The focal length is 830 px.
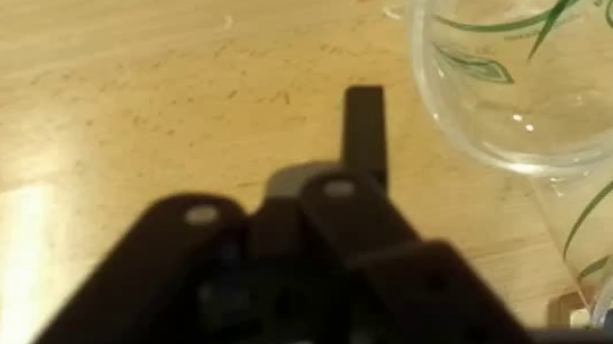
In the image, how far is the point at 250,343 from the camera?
120 millimetres

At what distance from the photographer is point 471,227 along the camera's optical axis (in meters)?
0.37

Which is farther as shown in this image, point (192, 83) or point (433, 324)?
point (192, 83)

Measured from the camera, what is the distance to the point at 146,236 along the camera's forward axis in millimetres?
113

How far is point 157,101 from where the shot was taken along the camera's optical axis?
312 millimetres

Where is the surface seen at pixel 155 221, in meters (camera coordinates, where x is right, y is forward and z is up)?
(-0.020, 0.116, -0.007)

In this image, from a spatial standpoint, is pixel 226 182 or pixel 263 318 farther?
pixel 226 182

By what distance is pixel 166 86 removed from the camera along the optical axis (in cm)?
31.0

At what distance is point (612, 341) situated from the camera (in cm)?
9.3

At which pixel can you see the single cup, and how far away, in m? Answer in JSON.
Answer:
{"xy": [602, 219], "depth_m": 0.378}

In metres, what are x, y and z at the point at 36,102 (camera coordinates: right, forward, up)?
(-0.095, 0.305, 0.025)

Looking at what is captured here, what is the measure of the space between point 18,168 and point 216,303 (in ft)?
0.74

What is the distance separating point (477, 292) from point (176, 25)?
227mm

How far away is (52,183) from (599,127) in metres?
0.22

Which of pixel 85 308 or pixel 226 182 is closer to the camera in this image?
pixel 85 308

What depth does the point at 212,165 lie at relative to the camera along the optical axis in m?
0.33

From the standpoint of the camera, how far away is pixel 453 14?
1.029 feet

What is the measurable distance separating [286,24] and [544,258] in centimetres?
16.9
